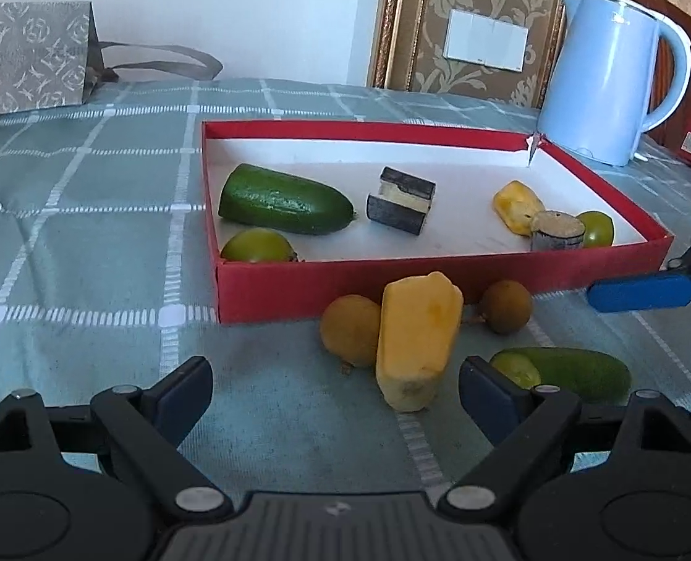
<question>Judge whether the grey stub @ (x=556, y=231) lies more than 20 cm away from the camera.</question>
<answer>yes</answer>
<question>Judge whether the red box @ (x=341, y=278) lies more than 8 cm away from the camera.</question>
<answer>yes</answer>
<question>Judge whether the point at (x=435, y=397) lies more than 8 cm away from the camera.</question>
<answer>yes</answer>
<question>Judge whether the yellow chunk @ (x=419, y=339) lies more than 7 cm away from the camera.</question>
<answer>yes</answer>
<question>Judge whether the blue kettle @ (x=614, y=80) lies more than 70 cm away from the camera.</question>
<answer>no</answer>
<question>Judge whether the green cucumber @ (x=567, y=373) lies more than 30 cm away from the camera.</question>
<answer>no</answer>
